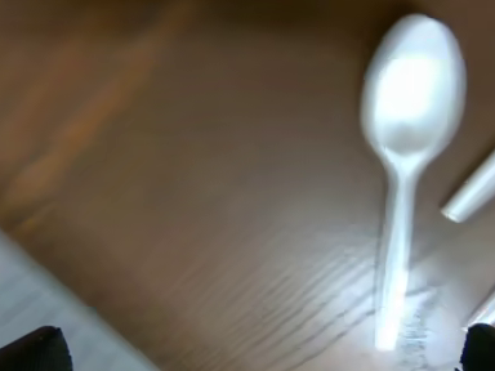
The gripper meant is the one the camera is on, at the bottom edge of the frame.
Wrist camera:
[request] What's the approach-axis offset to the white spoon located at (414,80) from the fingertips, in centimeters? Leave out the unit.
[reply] 11.4
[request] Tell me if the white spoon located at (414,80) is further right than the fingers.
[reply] Yes.
